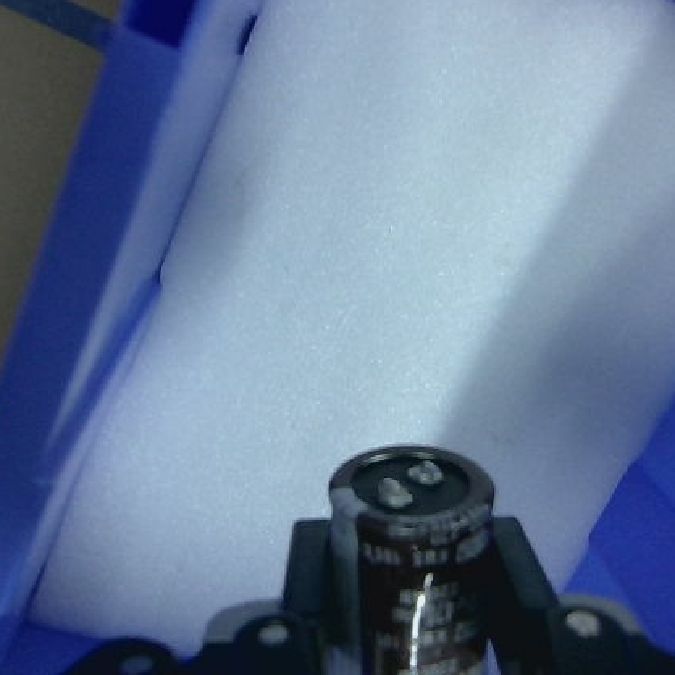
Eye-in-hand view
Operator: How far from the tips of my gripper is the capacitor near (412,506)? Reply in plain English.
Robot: 4 centimeters, roughly.
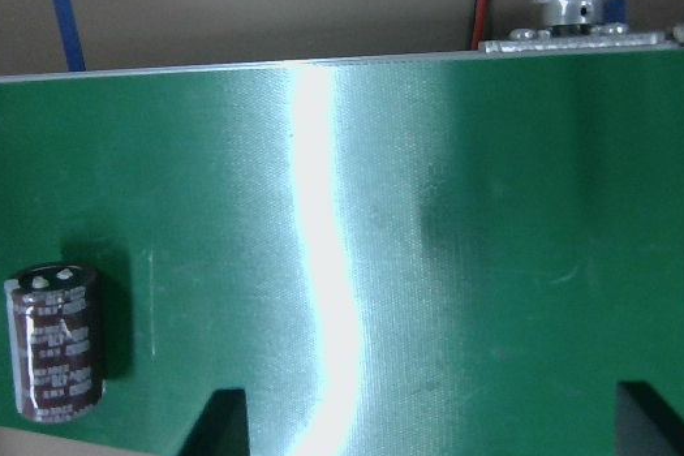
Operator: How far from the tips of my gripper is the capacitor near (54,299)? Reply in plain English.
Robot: 14 centimeters, roughly.
